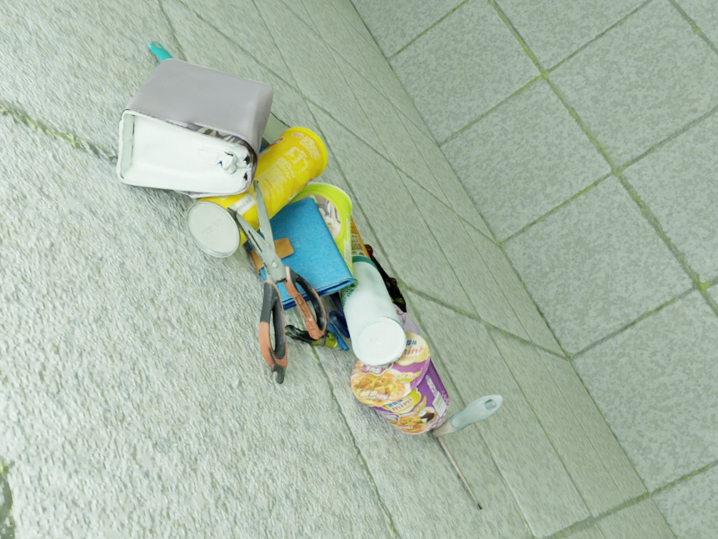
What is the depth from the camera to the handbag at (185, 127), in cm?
85.4
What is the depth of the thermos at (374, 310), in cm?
102.4
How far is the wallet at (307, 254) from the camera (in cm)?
94.6
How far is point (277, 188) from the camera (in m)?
0.860
